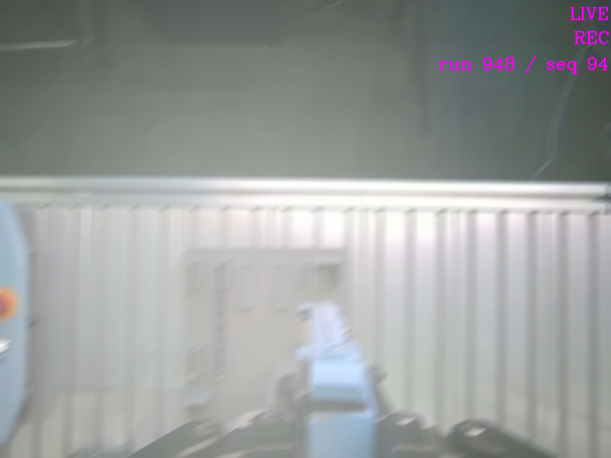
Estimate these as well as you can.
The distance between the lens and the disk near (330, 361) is 143 millimeters.
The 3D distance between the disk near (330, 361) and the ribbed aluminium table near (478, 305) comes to 404 millimeters.
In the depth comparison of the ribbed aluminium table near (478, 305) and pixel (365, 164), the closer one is the ribbed aluminium table near (478, 305).
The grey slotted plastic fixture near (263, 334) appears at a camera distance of 474 millimeters.
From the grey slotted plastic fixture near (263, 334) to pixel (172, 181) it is 226 millimeters.
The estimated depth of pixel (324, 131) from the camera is 1292 millimeters.
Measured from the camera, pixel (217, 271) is 454 millimeters away.
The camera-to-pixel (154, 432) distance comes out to 477 millimeters.
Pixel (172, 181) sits 486 millimeters from the camera.
